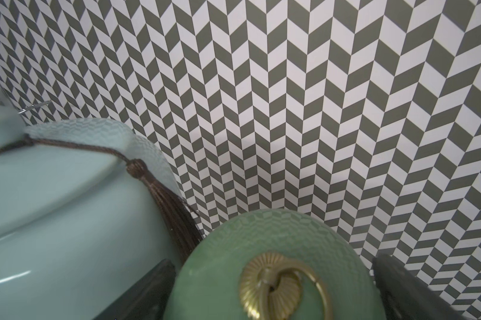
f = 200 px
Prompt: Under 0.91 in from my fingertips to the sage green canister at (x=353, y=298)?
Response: No.

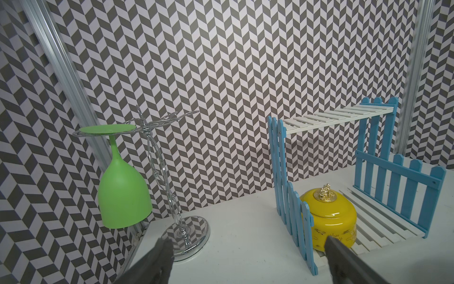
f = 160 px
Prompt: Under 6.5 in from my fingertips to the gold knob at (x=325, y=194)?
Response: No.

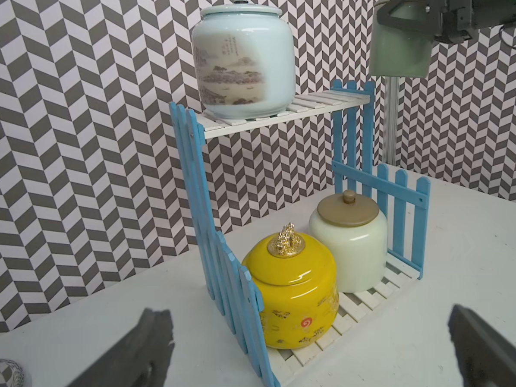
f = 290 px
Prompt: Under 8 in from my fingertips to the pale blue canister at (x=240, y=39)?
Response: No.

